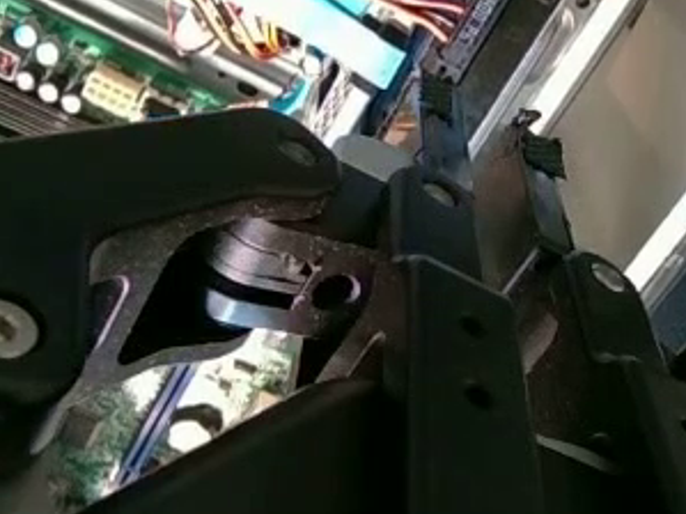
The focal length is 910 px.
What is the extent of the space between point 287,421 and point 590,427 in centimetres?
4.0

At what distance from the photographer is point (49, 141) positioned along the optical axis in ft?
0.30

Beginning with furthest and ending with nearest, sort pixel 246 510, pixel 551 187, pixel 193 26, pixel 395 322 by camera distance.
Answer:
pixel 193 26 → pixel 551 187 → pixel 395 322 → pixel 246 510

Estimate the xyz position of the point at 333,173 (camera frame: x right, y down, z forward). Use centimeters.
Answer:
(-0.1, -1.1, 11.6)

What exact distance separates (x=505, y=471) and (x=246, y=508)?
2.1cm

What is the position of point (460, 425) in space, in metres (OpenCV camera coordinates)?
(0.010, 0.015, 0.079)

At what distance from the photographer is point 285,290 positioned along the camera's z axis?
0.11 m

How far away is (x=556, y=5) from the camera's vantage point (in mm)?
203

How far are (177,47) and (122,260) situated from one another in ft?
0.94

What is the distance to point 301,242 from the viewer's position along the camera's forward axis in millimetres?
110

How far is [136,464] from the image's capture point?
454 mm

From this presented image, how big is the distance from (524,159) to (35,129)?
259 mm

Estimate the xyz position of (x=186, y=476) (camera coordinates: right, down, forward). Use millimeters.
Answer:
(-12, 17, 72)

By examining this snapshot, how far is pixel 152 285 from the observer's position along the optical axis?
0.10 metres

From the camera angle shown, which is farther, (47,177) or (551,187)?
(551,187)

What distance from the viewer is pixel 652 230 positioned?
0.23 meters

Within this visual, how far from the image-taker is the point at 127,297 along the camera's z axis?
0.319 ft

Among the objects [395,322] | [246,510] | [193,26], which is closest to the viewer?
[246,510]

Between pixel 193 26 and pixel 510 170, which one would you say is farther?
pixel 193 26

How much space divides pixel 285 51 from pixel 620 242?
0.15m

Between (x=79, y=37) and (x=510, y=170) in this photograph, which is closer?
(x=510, y=170)

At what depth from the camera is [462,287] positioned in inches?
3.84
